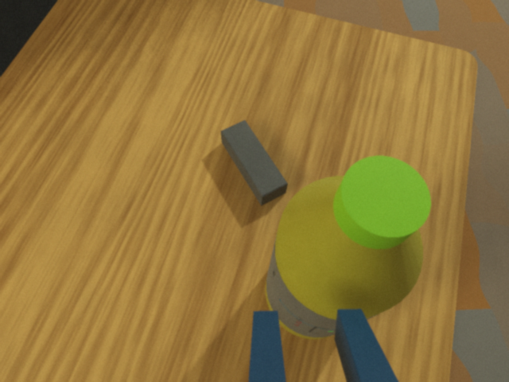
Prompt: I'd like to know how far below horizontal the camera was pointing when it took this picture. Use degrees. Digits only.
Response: 65

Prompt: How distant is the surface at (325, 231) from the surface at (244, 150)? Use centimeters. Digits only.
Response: 16.4

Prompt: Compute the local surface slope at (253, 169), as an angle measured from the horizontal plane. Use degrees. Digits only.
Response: 0

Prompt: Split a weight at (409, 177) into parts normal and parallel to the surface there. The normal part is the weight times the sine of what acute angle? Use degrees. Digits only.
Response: 90

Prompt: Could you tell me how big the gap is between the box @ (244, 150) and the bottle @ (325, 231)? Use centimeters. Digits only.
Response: 4.0

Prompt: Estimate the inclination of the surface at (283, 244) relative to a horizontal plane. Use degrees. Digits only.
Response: 59

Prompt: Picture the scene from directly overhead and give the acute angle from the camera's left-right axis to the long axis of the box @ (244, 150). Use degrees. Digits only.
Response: 60

